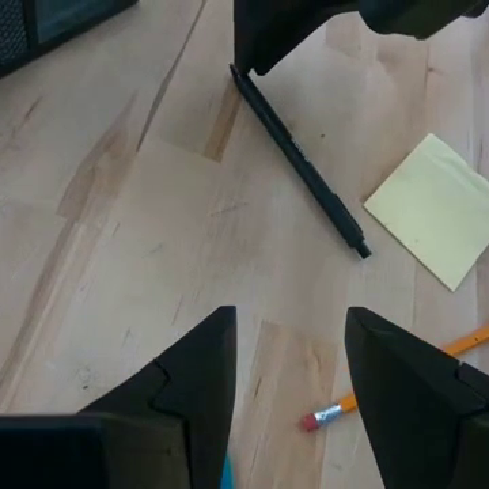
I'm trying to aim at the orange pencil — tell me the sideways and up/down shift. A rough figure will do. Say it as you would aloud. right two centimetres and down nine centimetres
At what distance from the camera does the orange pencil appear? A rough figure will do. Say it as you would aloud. twenty-one centimetres
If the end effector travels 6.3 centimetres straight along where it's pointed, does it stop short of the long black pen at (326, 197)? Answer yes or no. yes
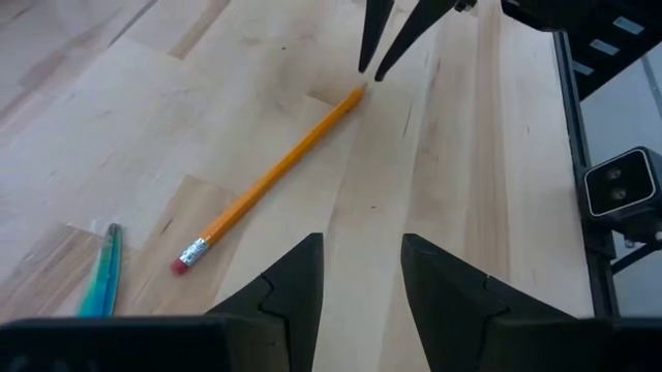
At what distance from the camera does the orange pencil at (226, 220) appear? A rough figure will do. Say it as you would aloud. eighteen centimetres
